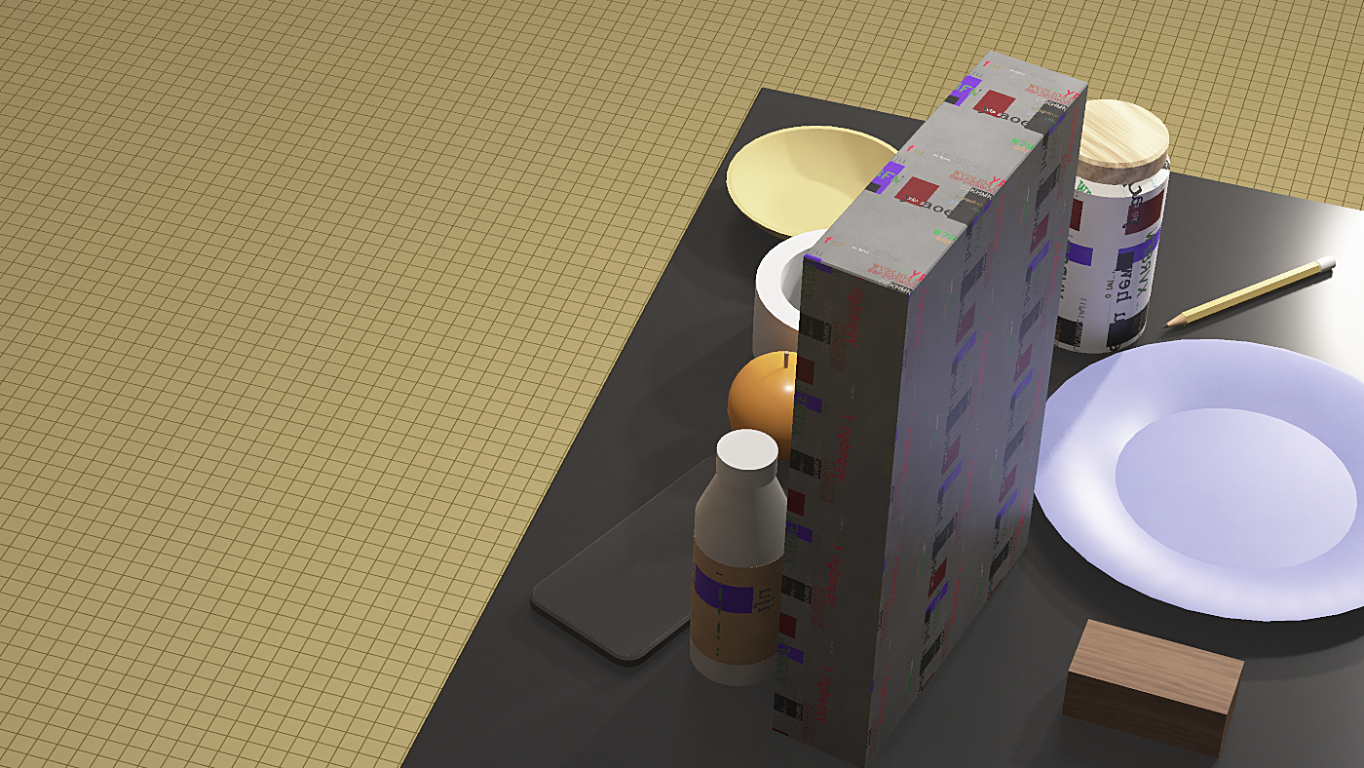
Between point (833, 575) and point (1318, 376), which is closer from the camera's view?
point (833, 575)

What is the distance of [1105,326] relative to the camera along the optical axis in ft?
5.91

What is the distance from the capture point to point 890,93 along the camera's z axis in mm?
3366

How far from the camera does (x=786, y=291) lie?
71.57 inches

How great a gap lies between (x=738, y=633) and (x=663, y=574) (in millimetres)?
87

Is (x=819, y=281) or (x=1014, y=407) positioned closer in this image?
(x=819, y=281)

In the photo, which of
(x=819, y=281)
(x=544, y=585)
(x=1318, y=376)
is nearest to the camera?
(x=819, y=281)

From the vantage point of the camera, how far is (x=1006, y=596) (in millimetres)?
1667

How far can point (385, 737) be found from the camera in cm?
263.3

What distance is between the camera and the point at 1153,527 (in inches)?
67.14

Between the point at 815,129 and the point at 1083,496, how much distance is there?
0.34 meters

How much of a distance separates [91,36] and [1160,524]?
197.3 cm

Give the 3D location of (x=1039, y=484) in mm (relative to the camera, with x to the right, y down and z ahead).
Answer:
(194, 55, 1714)

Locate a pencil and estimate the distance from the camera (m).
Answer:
(1253, 291), 1.860 m

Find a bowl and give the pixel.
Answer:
[804, 176]

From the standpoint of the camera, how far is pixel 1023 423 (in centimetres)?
160.6

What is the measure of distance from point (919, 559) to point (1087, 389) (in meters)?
0.29

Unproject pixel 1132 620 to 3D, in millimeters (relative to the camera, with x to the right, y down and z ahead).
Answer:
(236, 124, 1656)

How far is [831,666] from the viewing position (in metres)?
1.54
